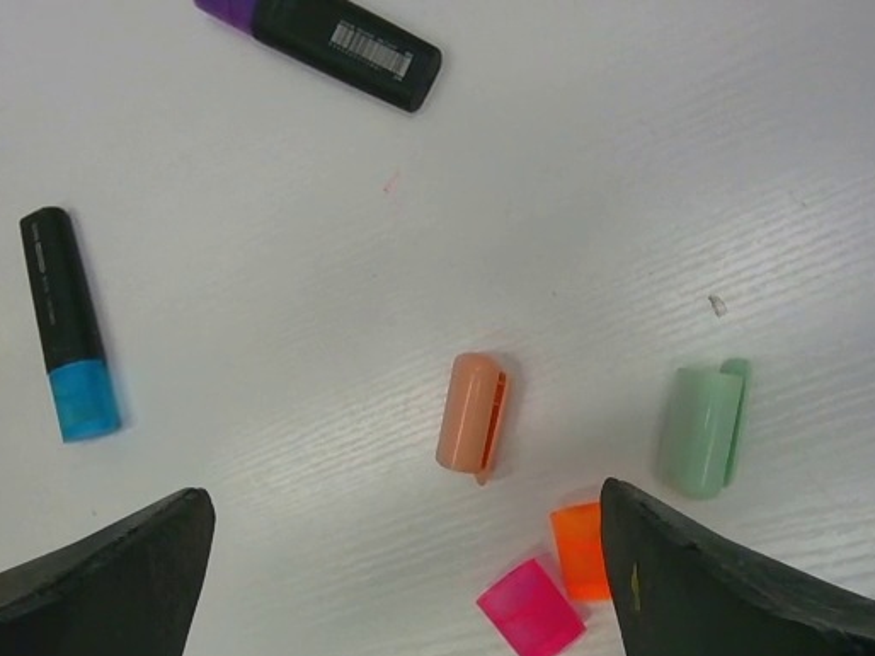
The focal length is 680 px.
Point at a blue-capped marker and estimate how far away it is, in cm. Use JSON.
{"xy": [74, 353], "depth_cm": 29.1}
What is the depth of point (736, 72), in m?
0.212
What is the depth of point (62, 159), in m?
0.305
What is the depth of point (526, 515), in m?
0.244
